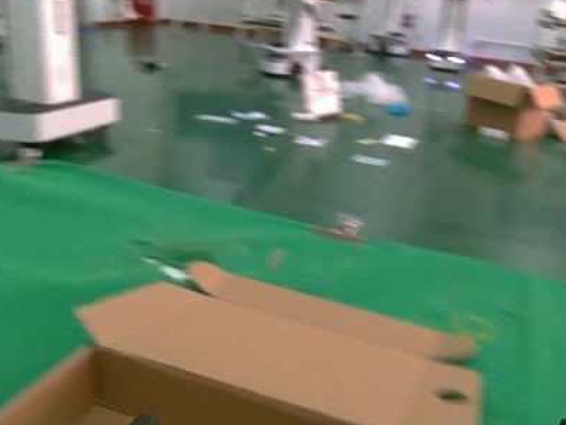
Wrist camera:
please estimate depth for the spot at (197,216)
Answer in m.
0.768 m.
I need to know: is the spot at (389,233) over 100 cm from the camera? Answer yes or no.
Yes.
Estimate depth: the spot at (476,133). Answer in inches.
158.2 in.
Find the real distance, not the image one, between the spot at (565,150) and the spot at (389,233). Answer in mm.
2062 mm.
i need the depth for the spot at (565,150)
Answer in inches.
151.4 in.
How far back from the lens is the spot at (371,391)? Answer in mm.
420 mm.
